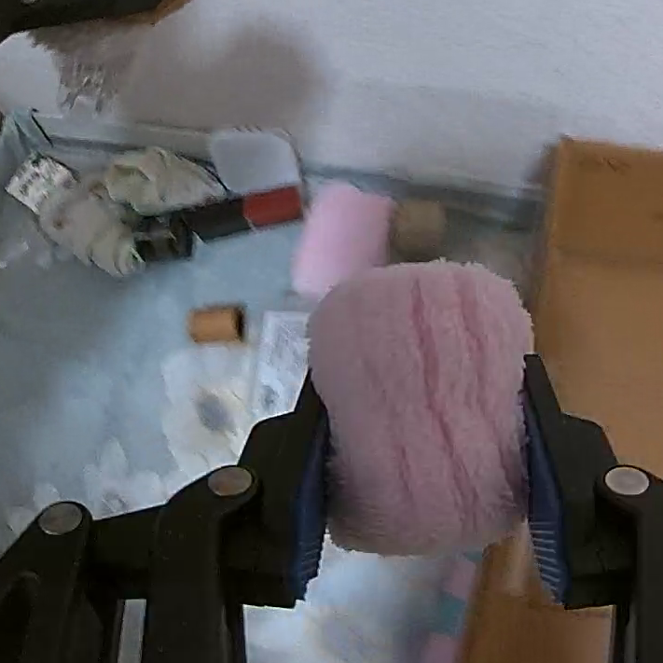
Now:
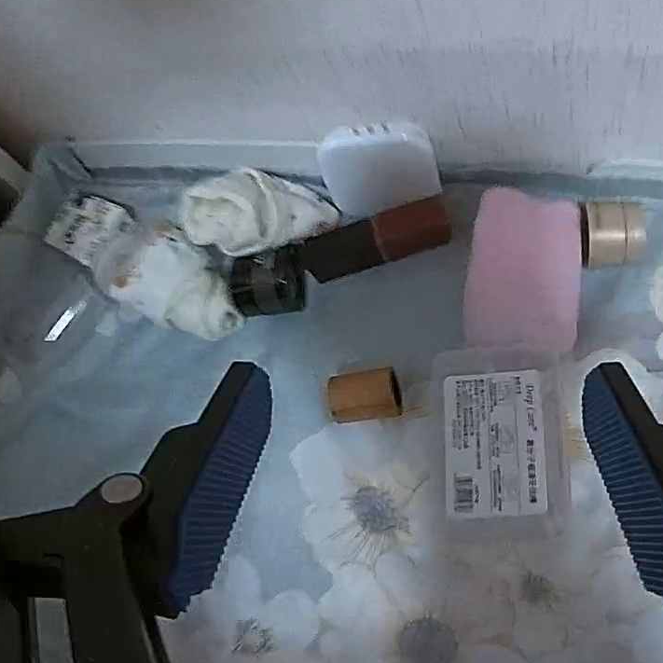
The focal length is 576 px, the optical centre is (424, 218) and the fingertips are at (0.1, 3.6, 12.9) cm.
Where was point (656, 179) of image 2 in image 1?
[460, 187]
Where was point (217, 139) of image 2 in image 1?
[140, 124]
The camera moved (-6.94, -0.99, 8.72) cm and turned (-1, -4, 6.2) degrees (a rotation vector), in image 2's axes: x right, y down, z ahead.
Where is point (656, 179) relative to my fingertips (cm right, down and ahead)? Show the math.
In image 1: (460, 187)
Lens distortion: too large to triangulate
Estimated depth ≈ 26.2 cm
Right of the camera ≈ 11.2 cm
Down from the camera ≈ -1.9 cm
Offset = (right, down, depth) − fingertips = (11.2, -1.9, 26.2) − (0.1, 3.6, 12.9) = (11.1, -5.5, 13.3) cm
Between the fingers? no
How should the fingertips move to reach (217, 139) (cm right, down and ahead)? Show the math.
In image 1: (140, 124)
Lens distortion: too large to triangulate
Estimated depth ≈ 31.9 cm
Right of the camera ≈ -12.1 cm
Down from the camera ≈ -4.6 cm
Offset = (right, down, depth) − fingertips = (-12.1, -4.6, 31.9) − (0.1, 3.6, 12.9) = (-12.2, -8.2, 19.0) cm
Between the fingers? no
